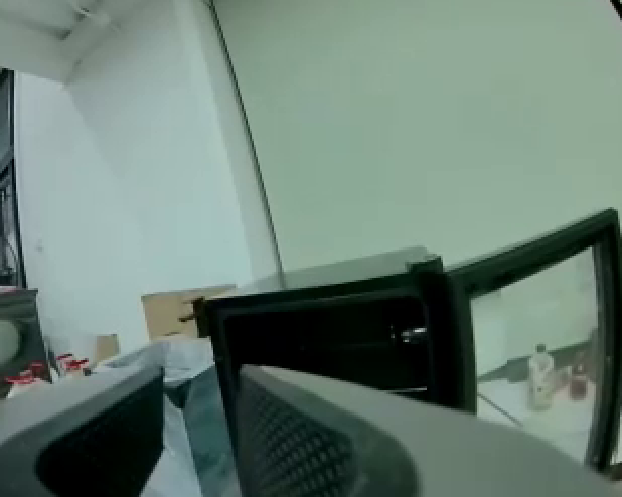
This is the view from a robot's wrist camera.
Q1. depth of the spot at (x=212, y=21)
A) 1.89 metres
B) 0.90 metres
C) 1.30 metres
A1. C

Q2. I'd like the distance from the camera to the spot at (x=49, y=141).
A) 1.07 metres
B) 1.62 metres
C) 2.44 metres
D) 0.71 metres
A2. B

Q3. Tell me the distance between the camera and the spot at (x=331, y=17).
A) 1.17 metres
B) 2.01 metres
A3. A

Q4. How far is the spot at (x=202, y=288) from me, looking through this camera?
A) 2.76 metres
B) 0.27 metres
C) 0.58 metres
D) 1.27 metres
A4. D

Q5. Out of the spot at (x=145, y=206) and the spot at (x=461, y=73), which is closer in?
A) the spot at (x=145, y=206)
B) the spot at (x=461, y=73)
A5. B

Q6. So how far away from us is the spot at (x=119, y=61) in this picture?
A) 1.33 metres
B) 0.38 metres
C) 0.71 metres
A6. A

